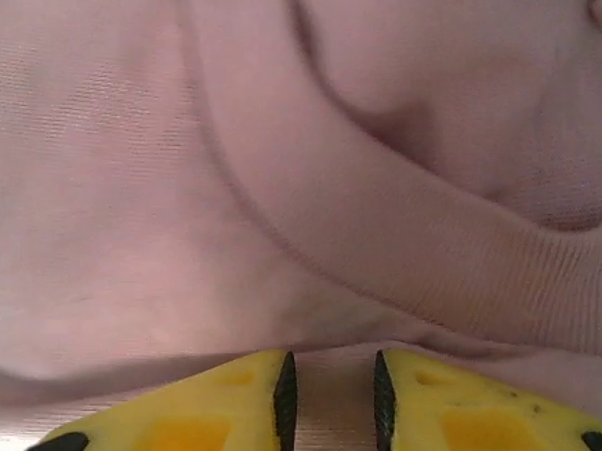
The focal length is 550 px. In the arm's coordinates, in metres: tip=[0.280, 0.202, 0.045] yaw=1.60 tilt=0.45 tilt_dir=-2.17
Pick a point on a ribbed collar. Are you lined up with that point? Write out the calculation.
Ribbed collar: pixel (443, 248)
Going straight down, the gripper lands at: (345, 363)
Gap right in the image: about 0.015 m
Gap up in the image: about 0.020 m
Image right, in the arm's axes = (cos(yaw), sin(yaw)) = (cos(1.60), sin(1.60)) = (-0.029, 1.000)
Image up, in the arm's axes = (-sin(yaw), cos(yaw)) = (-1.000, -0.029)
Move = gap right * image right + gap up * image up = 0.015 * (-0.029, 1.000) + 0.020 * (-1.000, -0.029) = (-0.020, 0.014) m
Goal = tip + move = (0.280, 0.202) + (-0.020, 0.014) = (0.260, 0.216) m
Length of the move = sqrt((-0.020)^2 + 0.014^2) = 0.024 m
Lined up (within 0.02 m)? 0.024 >= 0.02, so no
